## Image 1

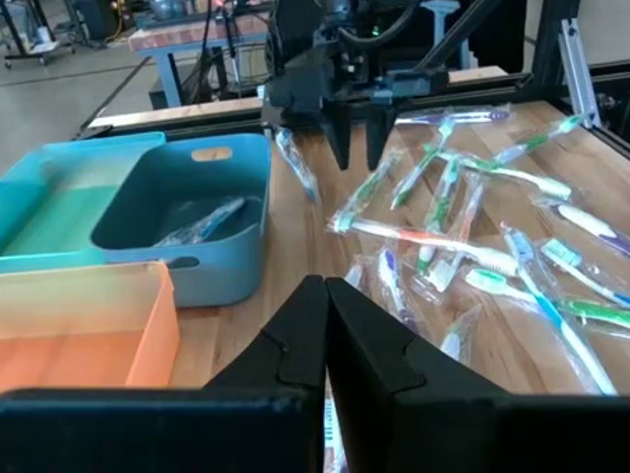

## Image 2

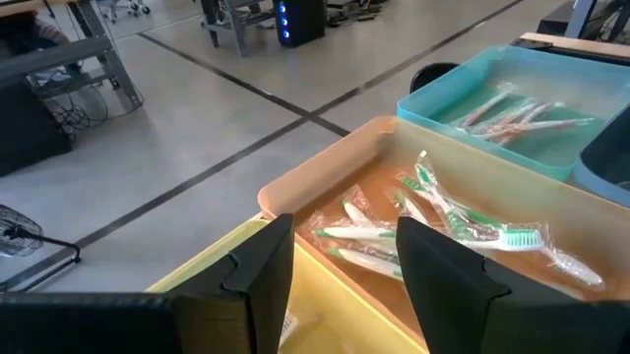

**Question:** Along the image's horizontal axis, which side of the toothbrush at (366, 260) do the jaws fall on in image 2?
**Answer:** Left.

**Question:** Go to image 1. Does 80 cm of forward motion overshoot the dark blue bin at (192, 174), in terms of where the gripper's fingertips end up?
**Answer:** Yes.

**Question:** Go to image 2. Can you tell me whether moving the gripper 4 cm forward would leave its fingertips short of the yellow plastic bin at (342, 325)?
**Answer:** Yes.

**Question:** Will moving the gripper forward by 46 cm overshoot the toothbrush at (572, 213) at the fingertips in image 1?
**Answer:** Yes.

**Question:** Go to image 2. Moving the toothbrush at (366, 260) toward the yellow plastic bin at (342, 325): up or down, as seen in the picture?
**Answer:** Down.

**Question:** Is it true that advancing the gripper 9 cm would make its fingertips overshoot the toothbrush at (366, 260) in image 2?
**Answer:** No.

